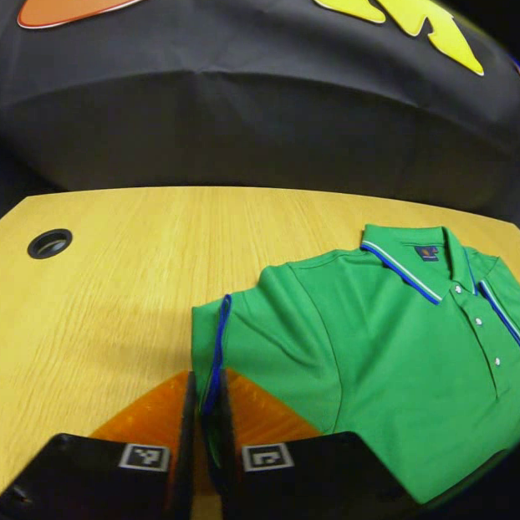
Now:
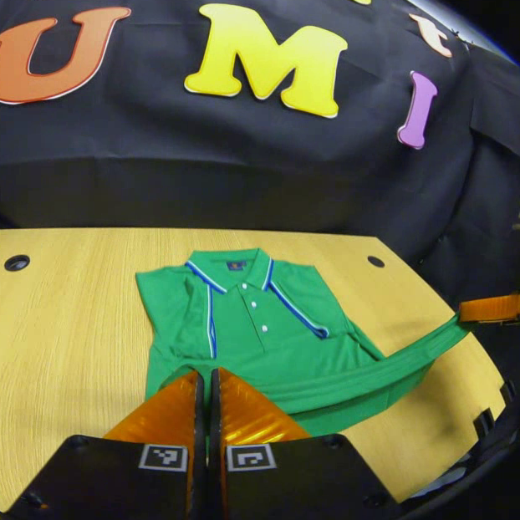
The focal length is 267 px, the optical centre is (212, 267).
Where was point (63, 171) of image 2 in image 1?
[135, 98]
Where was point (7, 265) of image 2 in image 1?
[37, 246]
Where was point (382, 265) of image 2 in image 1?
out of view
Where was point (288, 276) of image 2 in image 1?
[487, 272]
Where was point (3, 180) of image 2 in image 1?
[39, 122]
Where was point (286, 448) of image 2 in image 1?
on the gripper
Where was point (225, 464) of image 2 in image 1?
on the gripper
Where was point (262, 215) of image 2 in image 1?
[425, 183]
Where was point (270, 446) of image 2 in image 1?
on the gripper
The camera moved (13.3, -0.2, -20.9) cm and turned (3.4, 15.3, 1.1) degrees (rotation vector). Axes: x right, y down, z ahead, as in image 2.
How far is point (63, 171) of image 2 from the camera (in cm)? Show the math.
Same point in image 1: (135, 98)
Lens distortion: too large to triangulate
Estimated depth ≈ 44.7 cm
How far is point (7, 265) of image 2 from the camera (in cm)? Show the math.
Same point in image 1: (37, 246)
Lens distortion: too large to triangulate
Estimated depth ≈ 39.0 cm
